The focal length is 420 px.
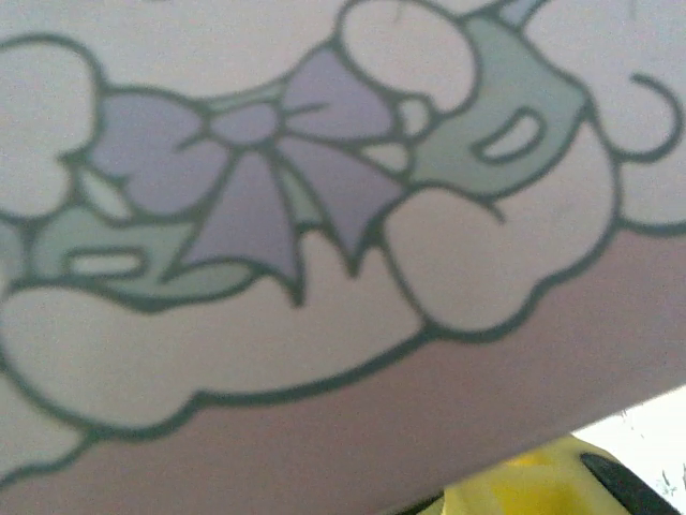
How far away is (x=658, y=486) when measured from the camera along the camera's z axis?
0.105 m

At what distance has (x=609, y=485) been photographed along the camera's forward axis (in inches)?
2.21

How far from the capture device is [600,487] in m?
0.056
